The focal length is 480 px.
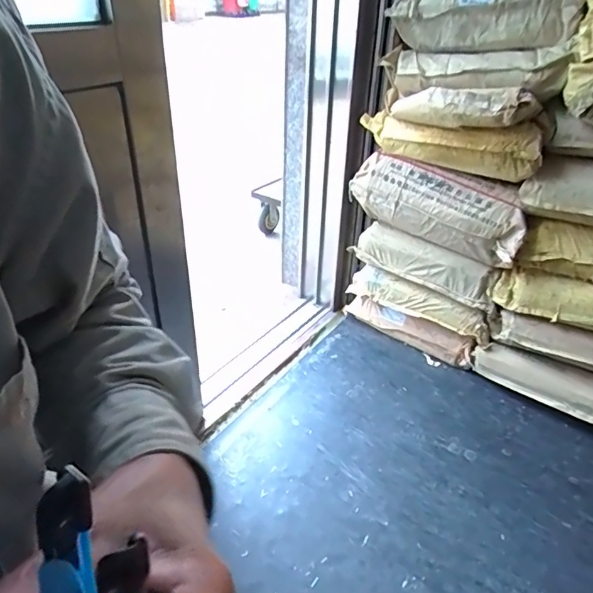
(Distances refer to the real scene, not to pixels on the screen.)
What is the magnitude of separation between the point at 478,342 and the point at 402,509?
515mm

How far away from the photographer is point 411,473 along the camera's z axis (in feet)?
3.714

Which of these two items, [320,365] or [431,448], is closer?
[431,448]

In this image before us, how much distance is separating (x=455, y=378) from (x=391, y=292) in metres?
0.307

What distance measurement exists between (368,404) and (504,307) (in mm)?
438

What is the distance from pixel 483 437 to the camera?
1206 millimetres

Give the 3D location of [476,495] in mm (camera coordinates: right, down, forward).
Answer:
(401, 444, 1072)

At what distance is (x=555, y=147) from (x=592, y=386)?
0.593m

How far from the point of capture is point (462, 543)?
0.994 meters

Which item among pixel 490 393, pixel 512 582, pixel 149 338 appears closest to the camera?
pixel 149 338

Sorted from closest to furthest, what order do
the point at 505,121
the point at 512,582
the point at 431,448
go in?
the point at 512,582 → the point at 505,121 → the point at 431,448

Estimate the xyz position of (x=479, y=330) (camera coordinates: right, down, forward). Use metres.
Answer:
(0.501, 0.094, 1.306)

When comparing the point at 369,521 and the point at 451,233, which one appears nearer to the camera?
the point at 369,521

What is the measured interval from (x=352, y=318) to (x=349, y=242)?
0.258 metres

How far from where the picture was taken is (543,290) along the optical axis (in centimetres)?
117.6

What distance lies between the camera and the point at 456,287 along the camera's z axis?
128.6 cm

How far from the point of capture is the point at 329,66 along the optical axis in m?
1.249

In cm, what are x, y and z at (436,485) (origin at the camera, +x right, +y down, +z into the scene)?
(31.8, 42.9, 109.1)

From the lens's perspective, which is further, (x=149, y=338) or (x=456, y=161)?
(x=456, y=161)

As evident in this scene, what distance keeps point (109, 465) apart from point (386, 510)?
94.7cm

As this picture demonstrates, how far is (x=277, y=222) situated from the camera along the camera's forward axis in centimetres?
207.6

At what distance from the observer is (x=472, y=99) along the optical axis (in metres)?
1.074

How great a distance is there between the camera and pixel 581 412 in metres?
1.202
